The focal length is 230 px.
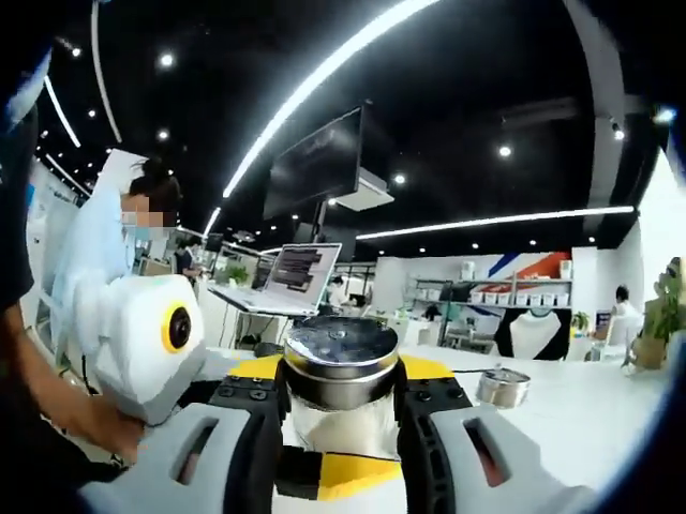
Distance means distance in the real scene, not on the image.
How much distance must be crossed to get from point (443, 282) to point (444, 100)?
14.017 feet

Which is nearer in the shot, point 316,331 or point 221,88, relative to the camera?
point 316,331

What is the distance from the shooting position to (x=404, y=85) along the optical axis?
5.949ft

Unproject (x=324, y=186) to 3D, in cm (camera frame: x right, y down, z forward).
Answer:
(-5.5, -23.7, 74.3)

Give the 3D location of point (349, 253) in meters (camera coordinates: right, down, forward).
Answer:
(0.085, -0.029, 2.045)

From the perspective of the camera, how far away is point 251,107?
2.388 meters

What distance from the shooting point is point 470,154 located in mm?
2458

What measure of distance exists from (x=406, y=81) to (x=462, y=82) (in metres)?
0.598

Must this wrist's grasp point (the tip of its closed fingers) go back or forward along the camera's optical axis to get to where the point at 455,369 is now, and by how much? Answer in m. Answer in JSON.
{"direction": "forward", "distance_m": 0.464}

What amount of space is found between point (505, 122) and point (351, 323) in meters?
2.923

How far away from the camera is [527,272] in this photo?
373.2cm

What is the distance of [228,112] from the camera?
247.3 cm

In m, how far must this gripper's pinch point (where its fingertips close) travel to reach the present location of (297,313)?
0.545

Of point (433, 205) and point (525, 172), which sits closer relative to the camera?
point (525, 172)

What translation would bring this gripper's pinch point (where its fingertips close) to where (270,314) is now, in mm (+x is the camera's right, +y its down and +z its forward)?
(-204, 104, 461)

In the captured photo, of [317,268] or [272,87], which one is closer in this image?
[317,268]

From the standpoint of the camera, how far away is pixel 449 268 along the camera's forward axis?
526.2 cm

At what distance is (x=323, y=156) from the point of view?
781mm

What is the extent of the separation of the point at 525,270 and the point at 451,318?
2.401m

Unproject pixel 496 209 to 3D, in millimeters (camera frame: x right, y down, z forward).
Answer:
(2867, -866, 3367)

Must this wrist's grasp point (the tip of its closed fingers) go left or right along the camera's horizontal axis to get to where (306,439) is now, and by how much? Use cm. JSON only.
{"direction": "left", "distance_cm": 2.8}

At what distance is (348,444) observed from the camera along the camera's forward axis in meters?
0.080

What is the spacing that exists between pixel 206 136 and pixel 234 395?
4255 millimetres

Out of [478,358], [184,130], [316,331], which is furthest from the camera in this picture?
[184,130]

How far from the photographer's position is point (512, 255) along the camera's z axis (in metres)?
4.214

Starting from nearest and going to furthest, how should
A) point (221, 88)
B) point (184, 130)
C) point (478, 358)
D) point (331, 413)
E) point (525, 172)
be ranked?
point (331, 413) → point (478, 358) → point (221, 88) → point (525, 172) → point (184, 130)

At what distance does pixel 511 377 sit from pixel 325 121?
3112mm
